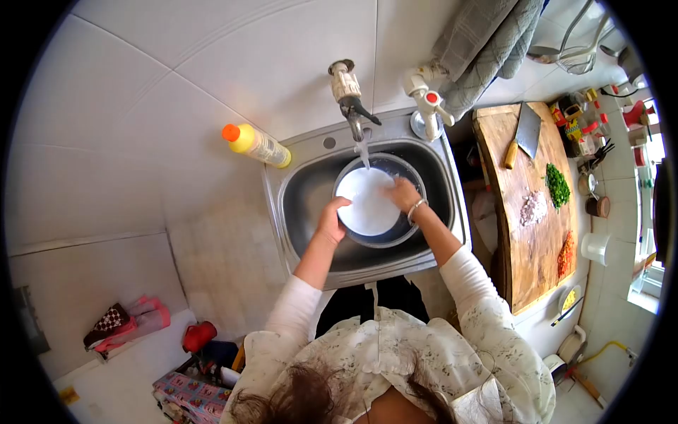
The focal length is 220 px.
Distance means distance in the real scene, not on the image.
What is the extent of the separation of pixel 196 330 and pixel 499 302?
190.9cm

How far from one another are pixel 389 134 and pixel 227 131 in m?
0.370

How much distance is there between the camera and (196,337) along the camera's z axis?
48.86 inches

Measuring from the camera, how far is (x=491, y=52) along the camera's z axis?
159 millimetres

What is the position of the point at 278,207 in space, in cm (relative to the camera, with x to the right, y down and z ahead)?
(-15.3, -1.2, 54.9)

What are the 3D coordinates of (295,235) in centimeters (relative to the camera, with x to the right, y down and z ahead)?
(-11.9, 6.5, 60.1)

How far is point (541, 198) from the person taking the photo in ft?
1.480

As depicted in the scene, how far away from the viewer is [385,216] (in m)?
0.471

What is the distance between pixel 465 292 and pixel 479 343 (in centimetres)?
11.9

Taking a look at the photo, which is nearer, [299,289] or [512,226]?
[299,289]

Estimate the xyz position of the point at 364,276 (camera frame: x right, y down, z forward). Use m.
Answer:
(0.065, 0.159, 0.525)

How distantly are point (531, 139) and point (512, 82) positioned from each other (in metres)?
0.205

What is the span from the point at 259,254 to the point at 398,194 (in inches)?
50.25

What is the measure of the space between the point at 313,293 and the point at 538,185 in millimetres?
741

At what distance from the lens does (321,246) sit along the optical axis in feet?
1.415

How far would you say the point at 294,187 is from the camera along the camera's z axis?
24.13 inches

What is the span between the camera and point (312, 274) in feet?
1.340

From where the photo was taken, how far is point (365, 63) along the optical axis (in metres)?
0.303

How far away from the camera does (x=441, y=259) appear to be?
37.7 cm
